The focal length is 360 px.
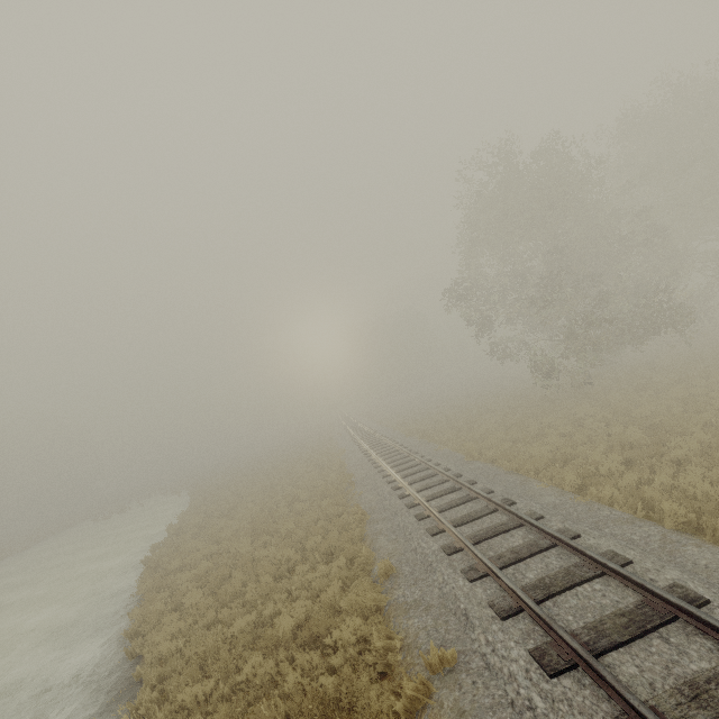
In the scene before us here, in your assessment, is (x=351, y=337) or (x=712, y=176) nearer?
(x=712, y=176)

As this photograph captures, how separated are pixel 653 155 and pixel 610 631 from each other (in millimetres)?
33719

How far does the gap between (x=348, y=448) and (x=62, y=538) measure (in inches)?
1254

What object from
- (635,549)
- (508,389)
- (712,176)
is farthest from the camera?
(508,389)

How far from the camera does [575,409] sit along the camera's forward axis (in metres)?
18.5

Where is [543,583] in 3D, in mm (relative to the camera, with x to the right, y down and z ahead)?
(3175, 3875, 6215)

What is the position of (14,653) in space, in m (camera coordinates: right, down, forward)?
(-12.53, 10.66, 13.04)

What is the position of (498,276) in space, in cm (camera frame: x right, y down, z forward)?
(1105, -657, 2862)

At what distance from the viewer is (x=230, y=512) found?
20.5 meters

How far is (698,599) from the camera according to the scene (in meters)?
4.93

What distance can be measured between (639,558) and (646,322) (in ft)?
69.4

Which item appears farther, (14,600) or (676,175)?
(676,175)

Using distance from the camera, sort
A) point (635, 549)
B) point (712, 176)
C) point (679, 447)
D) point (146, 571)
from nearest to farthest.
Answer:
point (635, 549), point (679, 447), point (146, 571), point (712, 176)

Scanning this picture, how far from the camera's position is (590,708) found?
4.05m

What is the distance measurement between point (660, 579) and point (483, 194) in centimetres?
2462

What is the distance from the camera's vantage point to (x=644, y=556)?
6215 mm

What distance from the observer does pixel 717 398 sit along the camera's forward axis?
1388 centimetres

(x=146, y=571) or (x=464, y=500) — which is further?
(x=146, y=571)

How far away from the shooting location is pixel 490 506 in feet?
32.5

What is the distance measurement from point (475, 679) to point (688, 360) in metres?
25.7

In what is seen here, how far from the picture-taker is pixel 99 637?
457 inches

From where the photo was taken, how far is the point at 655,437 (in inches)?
457
